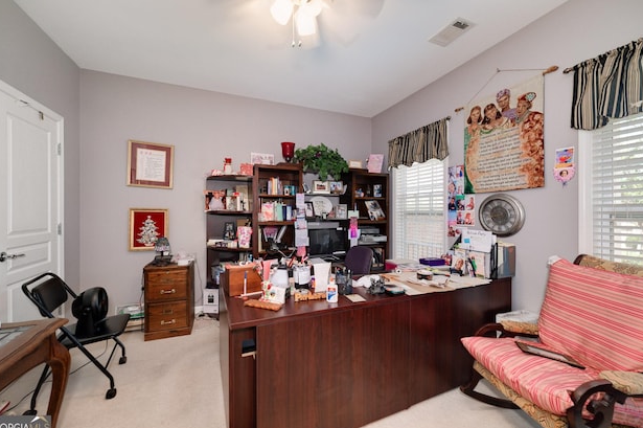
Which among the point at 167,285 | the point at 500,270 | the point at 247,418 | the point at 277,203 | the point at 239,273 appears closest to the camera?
the point at 247,418

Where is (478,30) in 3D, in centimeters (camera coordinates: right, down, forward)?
(135, -157, 225)

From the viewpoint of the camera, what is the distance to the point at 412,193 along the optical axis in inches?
141

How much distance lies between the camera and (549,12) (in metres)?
2.04

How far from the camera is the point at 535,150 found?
2.14 metres

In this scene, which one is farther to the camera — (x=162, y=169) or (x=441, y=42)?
(x=162, y=169)

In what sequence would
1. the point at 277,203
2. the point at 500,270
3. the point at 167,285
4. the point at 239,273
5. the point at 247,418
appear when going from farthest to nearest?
the point at 277,203 → the point at 167,285 → the point at 500,270 → the point at 239,273 → the point at 247,418

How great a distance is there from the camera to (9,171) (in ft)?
6.27

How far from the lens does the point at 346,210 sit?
148 inches

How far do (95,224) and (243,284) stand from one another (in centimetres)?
242

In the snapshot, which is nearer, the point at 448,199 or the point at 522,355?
the point at 522,355

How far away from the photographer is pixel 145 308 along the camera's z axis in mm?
2711

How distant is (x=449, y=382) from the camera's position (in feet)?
6.45

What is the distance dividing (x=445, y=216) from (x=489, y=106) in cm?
118

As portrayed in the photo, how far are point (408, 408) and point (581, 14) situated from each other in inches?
119

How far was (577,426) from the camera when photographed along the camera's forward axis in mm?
1183

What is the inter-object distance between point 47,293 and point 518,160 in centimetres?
394

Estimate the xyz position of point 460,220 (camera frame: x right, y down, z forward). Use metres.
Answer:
(1.49, 0.07, 2.80)

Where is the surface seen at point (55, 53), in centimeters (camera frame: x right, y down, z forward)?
(-250, -151, 244)

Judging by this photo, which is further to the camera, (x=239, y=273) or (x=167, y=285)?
(x=167, y=285)

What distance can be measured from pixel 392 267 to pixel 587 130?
200cm

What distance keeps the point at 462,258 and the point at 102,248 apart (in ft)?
12.6

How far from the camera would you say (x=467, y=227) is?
272 centimetres
